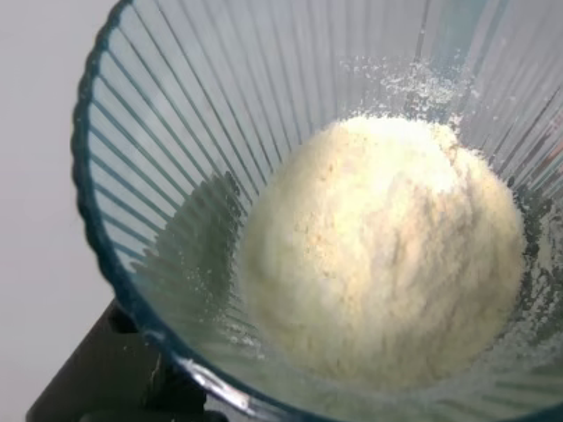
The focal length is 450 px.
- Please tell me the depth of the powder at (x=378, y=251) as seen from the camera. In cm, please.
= 12.2
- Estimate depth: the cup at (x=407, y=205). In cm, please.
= 12.5
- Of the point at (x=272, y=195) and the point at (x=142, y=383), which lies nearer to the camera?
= point at (x=142, y=383)
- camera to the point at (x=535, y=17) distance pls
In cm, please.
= 11.1
